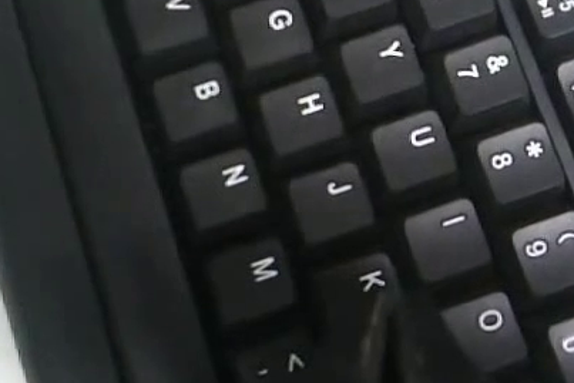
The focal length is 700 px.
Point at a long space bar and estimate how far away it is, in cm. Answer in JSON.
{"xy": [83, 155], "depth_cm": 14.1}
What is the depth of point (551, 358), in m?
0.133
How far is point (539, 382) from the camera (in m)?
0.134
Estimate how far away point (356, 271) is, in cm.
13.5
